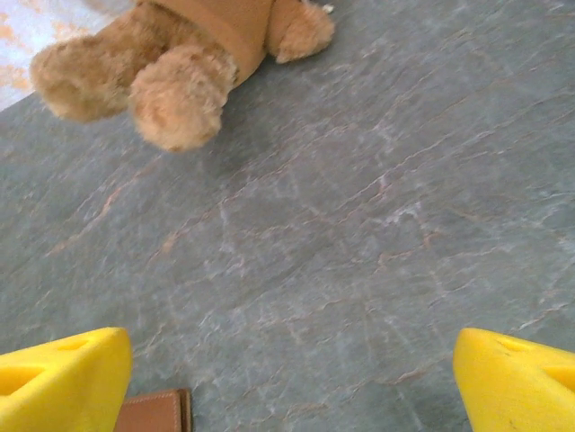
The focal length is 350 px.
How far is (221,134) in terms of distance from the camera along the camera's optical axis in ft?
1.121

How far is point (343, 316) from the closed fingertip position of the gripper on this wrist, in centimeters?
14.3

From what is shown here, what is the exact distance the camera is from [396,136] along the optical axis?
0.259 m

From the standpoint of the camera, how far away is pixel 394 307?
0.712 feet

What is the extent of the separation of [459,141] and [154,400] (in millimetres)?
279

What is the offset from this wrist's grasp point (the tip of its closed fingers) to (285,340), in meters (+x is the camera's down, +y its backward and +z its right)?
(0.052, -0.146, -0.004)

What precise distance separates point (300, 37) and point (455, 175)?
0.177 m

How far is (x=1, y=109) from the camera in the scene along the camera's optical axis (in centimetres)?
60.9

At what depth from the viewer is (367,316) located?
0.222 metres

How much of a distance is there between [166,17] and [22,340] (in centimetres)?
34.9

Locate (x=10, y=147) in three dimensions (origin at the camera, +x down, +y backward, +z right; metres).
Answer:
(-0.103, -0.542, -0.438)

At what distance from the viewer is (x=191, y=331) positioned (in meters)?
0.274

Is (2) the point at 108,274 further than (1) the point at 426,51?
Yes

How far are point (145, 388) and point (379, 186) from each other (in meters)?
0.237

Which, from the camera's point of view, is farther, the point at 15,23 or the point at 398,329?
the point at 15,23

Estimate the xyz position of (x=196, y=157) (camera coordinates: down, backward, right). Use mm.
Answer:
(-54, -345, -93)

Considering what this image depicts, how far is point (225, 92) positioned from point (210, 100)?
0.068 meters

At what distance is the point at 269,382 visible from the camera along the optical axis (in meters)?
0.234

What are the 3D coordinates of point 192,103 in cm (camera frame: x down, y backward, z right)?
(-7.1, -23.0, -6.5)

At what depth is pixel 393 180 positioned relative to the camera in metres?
0.248

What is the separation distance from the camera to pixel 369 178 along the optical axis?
256 millimetres

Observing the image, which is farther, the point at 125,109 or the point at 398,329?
the point at 125,109

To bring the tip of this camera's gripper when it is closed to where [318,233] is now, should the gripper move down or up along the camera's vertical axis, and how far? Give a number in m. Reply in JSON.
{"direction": "up", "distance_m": 0.020}

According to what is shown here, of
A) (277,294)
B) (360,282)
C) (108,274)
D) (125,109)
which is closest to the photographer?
(360,282)

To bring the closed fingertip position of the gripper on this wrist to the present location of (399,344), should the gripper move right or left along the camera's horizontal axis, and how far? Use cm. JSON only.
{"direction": "right", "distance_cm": 6.4}

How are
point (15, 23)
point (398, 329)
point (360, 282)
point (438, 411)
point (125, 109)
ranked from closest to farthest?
point (438, 411), point (398, 329), point (360, 282), point (125, 109), point (15, 23)

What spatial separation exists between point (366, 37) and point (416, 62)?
59 millimetres
